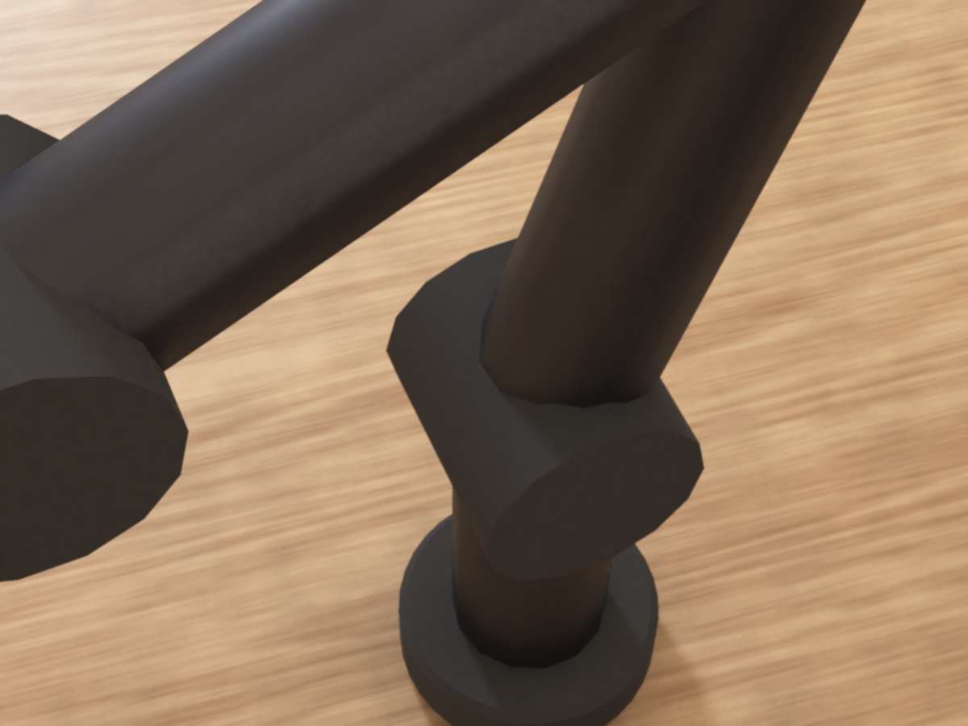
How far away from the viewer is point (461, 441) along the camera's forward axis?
730 millimetres

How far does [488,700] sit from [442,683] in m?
0.023

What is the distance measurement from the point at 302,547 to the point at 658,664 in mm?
187

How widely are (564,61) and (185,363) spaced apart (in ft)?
1.728

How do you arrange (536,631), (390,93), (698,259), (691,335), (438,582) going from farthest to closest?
(691,335)
(438,582)
(536,631)
(698,259)
(390,93)

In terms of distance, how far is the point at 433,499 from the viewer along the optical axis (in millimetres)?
970

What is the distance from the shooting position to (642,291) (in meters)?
0.665

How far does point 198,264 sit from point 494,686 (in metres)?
0.400

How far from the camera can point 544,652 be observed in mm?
864

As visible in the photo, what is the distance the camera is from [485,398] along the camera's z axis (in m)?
0.724

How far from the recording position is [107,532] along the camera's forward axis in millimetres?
562

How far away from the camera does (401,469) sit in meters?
0.980

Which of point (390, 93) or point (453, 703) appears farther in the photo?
point (453, 703)

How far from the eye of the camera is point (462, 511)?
79.9 centimetres

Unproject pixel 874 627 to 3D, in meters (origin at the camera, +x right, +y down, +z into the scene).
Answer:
(0.191, 0.130, 0.931)

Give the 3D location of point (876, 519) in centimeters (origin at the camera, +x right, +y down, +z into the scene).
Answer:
(20.0, 8.0, 96.7)

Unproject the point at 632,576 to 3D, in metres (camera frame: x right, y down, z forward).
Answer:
(0.071, 0.102, 0.906)

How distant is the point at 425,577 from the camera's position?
0.904 metres

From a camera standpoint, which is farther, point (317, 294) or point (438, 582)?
point (317, 294)

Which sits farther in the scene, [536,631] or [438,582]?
[438,582]

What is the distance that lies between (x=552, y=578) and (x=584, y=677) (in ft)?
0.287

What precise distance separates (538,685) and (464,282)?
0.221 m

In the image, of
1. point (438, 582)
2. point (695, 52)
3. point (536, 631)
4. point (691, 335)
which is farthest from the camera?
point (691, 335)
